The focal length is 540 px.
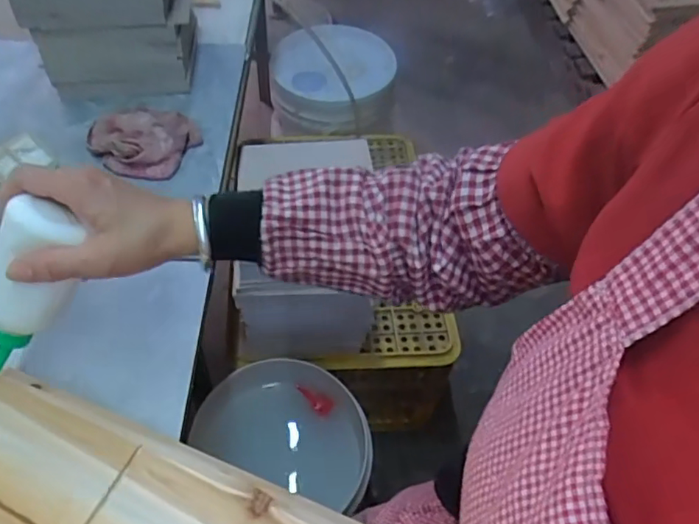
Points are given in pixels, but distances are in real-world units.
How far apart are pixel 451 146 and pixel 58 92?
127.6 cm

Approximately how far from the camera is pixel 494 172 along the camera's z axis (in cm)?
35.2

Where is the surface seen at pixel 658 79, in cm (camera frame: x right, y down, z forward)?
(12.6, -7.5, 23.3)

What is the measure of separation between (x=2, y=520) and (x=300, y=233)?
0.286 meters

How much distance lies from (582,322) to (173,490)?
293 millimetres

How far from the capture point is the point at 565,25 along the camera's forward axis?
200.9cm

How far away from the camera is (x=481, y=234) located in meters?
0.353

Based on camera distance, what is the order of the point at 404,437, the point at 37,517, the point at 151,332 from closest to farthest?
the point at 37,517 < the point at 151,332 < the point at 404,437

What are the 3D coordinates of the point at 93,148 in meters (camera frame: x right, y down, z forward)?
(-0.302, -0.135, 0.617)

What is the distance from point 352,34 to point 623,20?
3.030 feet

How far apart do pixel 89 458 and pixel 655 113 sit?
40.5cm

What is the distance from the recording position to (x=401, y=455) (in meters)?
1.147

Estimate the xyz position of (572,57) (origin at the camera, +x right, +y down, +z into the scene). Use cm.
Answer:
(72.9, -67.5, 184.4)

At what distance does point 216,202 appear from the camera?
1.333 ft

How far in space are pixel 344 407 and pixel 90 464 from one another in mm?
485

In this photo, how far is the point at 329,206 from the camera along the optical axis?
1.298 feet

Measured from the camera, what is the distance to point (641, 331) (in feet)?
0.705

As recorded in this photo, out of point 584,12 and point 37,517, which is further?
point 584,12

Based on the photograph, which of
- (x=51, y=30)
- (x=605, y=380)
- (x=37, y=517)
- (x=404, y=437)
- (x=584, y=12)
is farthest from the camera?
(x=584, y=12)

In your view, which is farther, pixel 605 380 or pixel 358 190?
pixel 358 190

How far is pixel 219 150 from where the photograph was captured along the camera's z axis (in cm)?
64.9

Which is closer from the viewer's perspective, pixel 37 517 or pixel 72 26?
pixel 37 517

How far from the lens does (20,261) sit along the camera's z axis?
346 millimetres
